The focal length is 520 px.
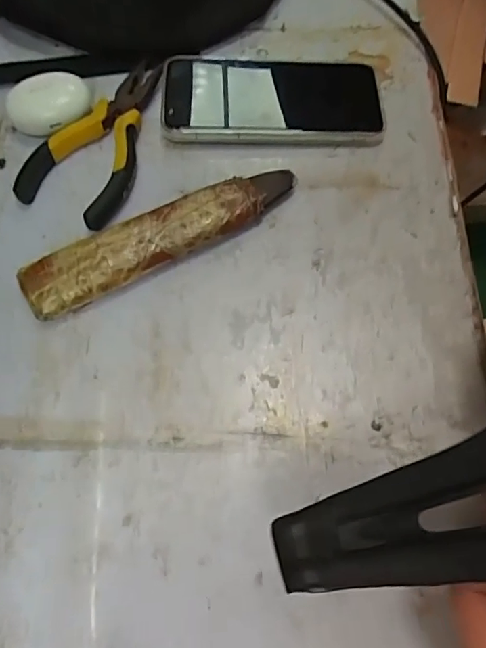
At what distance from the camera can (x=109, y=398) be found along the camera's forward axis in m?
0.298

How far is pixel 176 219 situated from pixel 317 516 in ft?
0.667

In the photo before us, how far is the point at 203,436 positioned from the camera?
289mm

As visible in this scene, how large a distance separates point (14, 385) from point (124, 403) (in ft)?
0.216

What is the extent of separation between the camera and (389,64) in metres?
0.419

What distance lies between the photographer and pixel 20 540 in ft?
0.868

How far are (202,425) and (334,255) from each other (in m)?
0.141

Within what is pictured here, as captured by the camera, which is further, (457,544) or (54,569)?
(54,569)

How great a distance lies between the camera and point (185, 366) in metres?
0.306

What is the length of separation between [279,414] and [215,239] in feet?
0.396

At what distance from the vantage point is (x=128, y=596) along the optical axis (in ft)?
0.831

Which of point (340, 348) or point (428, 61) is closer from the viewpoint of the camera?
point (340, 348)

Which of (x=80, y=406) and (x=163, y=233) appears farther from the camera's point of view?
(x=163, y=233)

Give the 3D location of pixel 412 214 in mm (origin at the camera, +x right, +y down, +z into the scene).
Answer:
(116, -75, 353)

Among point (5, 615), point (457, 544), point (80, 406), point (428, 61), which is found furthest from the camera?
point (428, 61)

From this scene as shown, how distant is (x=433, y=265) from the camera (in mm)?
336

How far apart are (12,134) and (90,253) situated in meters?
0.137

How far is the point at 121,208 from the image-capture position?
1.140ft

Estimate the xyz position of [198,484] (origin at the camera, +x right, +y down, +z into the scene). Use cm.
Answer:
(-2.4, 8.7, 27.9)

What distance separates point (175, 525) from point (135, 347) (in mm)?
104

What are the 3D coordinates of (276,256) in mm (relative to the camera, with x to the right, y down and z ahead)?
(22, -45, 340)

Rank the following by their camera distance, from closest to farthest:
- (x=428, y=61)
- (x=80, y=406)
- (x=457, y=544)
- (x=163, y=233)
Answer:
(x=457, y=544) < (x=80, y=406) < (x=163, y=233) < (x=428, y=61)

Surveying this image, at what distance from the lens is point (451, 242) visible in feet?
1.140
